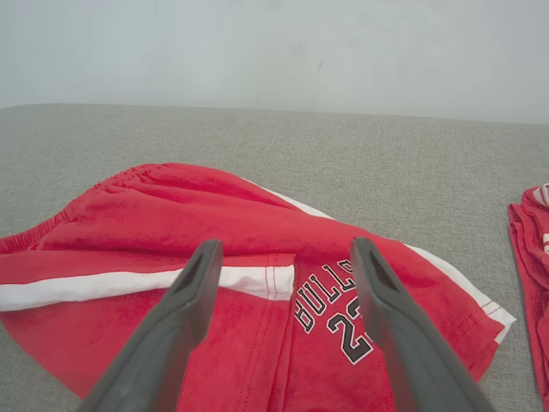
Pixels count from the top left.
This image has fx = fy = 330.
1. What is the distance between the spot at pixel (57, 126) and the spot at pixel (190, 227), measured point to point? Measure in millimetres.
359 mm
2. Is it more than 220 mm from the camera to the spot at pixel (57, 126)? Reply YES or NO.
YES
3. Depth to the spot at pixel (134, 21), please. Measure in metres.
0.603 m
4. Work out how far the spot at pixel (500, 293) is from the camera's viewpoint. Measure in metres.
0.207 m
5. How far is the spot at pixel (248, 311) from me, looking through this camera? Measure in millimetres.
210 mm
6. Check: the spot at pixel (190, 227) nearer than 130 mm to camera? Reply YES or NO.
NO
